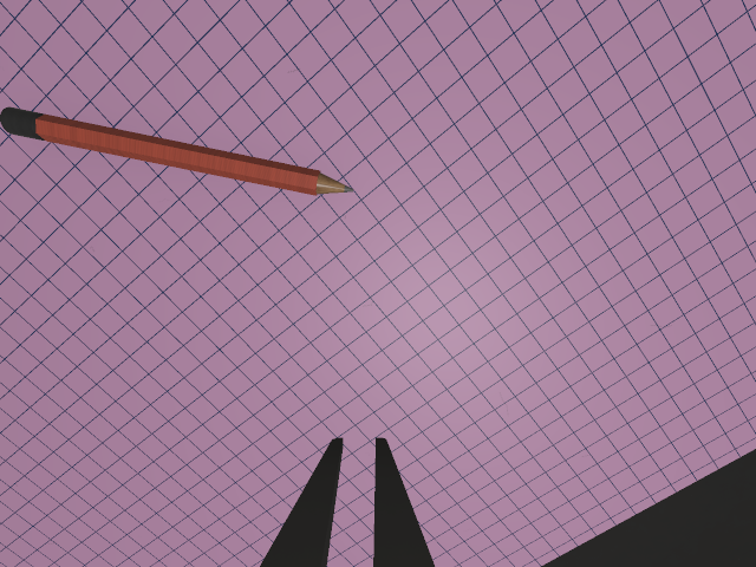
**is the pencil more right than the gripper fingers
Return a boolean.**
false

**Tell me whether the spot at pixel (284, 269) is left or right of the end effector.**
left

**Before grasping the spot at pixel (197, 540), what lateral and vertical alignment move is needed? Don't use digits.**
left three inches, down three inches

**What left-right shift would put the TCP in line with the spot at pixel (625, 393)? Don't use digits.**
right five inches

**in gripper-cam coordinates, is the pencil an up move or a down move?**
up

